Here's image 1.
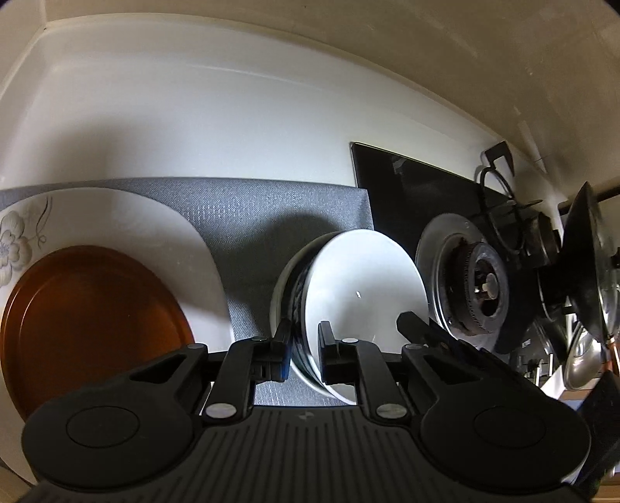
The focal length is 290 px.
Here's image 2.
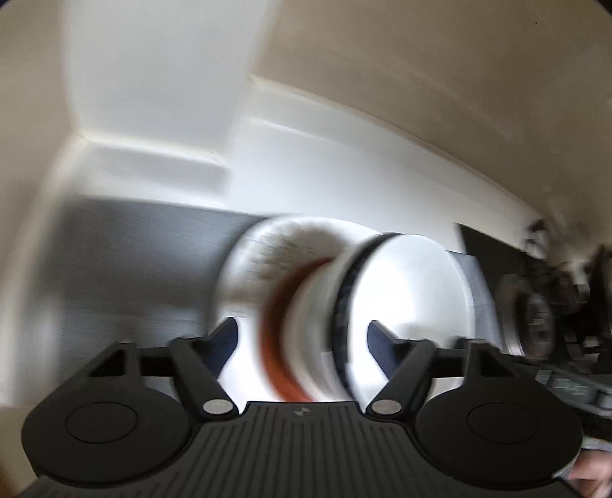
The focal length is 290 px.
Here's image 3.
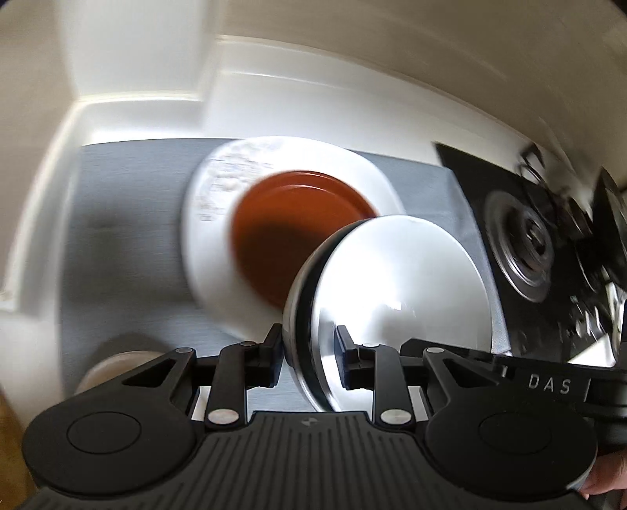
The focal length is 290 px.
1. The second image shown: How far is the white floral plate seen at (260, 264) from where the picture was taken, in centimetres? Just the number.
23.5
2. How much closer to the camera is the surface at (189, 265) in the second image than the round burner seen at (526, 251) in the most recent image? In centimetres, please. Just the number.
13.9
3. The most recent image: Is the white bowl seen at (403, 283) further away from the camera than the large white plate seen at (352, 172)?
No
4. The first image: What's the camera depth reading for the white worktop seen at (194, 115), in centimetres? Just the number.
22.6
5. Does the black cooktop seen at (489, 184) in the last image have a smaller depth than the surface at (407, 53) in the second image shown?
No
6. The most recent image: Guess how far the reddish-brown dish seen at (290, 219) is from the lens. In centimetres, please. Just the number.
28.6
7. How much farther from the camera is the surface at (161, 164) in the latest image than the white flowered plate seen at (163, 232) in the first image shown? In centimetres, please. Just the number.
10.4
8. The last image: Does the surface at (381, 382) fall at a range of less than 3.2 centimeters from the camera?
No
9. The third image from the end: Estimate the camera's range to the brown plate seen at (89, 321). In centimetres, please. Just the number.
15.0
